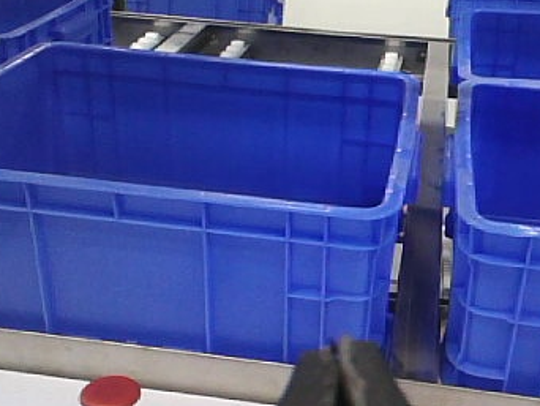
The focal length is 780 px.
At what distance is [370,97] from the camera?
2.678 ft

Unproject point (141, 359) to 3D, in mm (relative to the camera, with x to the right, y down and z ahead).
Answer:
(-104, 127, 644)

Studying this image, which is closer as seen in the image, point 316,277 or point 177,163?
point 316,277

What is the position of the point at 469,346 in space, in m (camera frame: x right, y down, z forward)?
(0.152, 0.110, 0.586)

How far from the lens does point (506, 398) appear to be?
58.5cm

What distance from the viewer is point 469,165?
0.619m

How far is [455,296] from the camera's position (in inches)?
23.34

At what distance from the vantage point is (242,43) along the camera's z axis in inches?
58.06

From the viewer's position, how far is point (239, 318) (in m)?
0.618

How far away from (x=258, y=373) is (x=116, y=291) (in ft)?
0.429

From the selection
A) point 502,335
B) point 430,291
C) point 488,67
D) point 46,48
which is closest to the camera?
point 502,335

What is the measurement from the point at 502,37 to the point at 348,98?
348 millimetres

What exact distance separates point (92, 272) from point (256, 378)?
15.5cm

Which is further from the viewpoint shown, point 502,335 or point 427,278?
point 427,278

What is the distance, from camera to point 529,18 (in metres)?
1.036

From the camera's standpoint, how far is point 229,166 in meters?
0.888

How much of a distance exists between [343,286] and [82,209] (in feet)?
0.672

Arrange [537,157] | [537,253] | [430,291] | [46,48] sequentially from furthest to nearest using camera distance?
1. [46,48]
2. [537,157]
3. [430,291]
4. [537,253]

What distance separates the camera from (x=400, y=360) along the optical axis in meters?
0.621

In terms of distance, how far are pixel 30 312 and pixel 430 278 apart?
352 millimetres

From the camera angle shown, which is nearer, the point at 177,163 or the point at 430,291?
the point at 430,291

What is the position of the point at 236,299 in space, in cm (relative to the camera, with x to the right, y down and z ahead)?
(-2.6, 7.5, 61.0)

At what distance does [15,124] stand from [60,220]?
0.257 m
